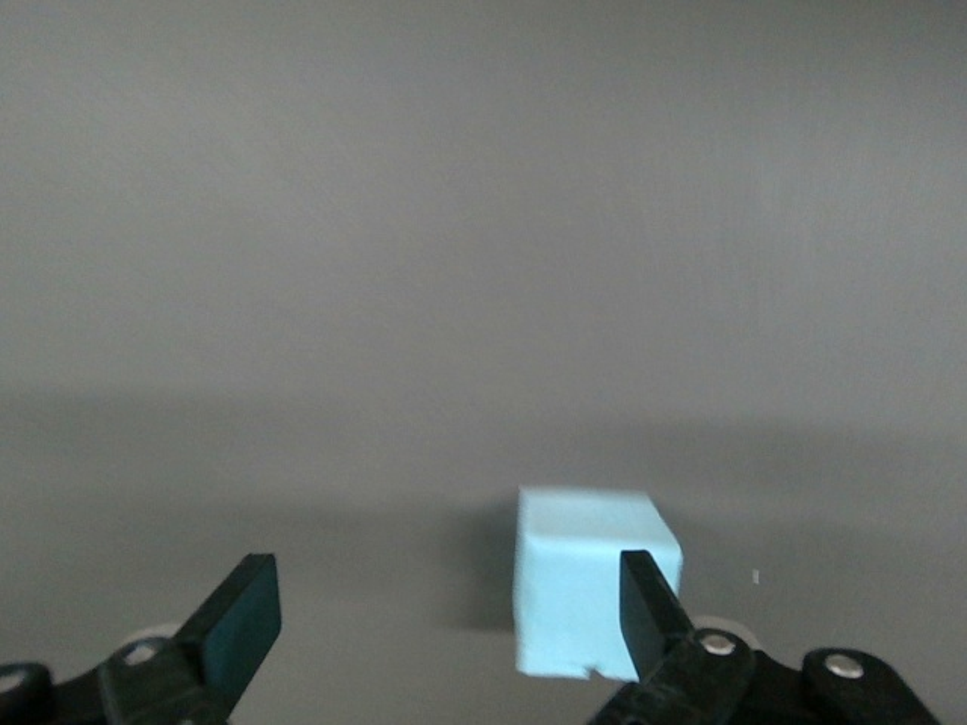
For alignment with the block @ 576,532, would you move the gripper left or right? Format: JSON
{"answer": "right"}
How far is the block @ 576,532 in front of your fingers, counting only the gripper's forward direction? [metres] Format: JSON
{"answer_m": 0.069}
